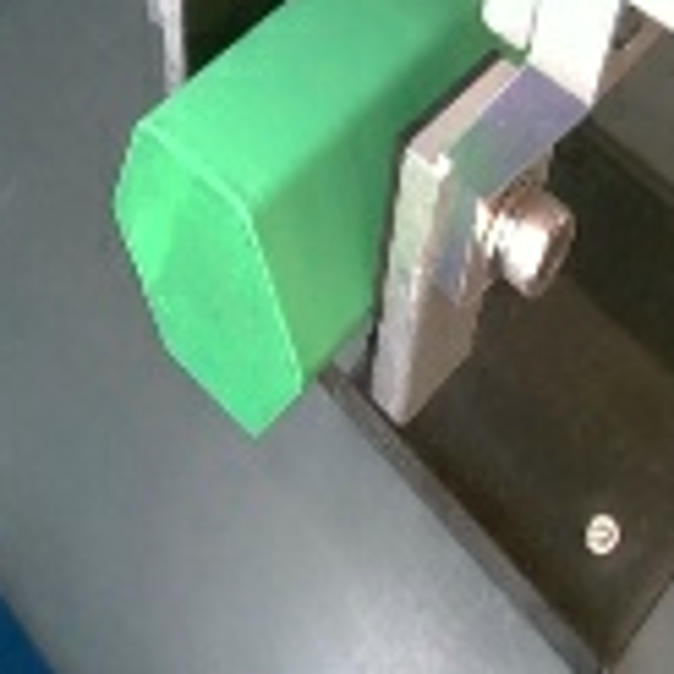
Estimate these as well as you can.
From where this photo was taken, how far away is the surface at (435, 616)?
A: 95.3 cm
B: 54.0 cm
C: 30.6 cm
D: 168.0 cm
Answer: C
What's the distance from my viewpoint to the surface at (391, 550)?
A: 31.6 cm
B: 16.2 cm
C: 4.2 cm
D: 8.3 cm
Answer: A
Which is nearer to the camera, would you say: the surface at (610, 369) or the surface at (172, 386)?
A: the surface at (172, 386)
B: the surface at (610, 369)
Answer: B
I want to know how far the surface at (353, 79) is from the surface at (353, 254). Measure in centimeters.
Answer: 2.0 cm
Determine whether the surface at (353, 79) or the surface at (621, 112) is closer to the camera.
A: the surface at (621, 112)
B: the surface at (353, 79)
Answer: B
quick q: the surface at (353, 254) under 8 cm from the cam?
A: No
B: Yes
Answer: A
